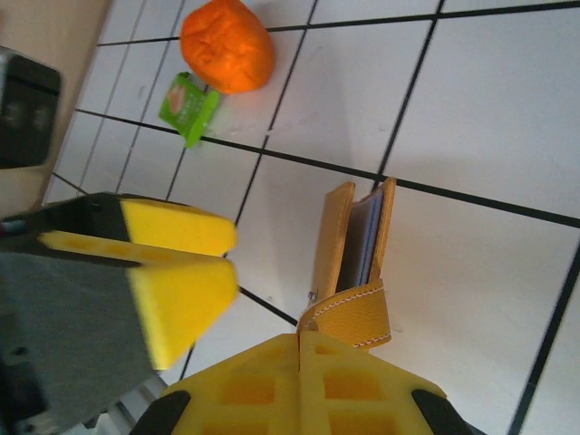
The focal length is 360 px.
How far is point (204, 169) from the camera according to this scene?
1.012 ft

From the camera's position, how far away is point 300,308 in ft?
0.730

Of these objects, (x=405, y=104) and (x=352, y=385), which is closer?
(x=352, y=385)

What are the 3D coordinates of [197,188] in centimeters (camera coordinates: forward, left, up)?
(30.9, 8.0, 2.9)

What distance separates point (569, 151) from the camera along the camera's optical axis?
0.510 ft

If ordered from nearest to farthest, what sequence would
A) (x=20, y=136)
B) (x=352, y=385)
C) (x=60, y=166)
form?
(x=352, y=385), (x=20, y=136), (x=60, y=166)

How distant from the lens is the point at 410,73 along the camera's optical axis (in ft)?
0.685

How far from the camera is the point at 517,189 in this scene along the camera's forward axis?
0.539 ft

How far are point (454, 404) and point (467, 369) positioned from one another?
17 millimetres

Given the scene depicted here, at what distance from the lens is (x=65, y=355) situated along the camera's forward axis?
0.334 feet

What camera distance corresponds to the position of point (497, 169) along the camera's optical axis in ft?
0.563

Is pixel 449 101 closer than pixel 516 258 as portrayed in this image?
No

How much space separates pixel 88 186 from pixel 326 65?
0.345 metres

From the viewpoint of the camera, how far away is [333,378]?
0.071m

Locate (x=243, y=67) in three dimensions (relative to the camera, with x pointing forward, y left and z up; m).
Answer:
(0.259, 0.034, 0.112)

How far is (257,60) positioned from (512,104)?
170 millimetres

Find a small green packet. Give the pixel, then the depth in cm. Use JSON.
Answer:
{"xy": [188, 109], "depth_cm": 31.4}

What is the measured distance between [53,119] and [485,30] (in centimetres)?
21.9
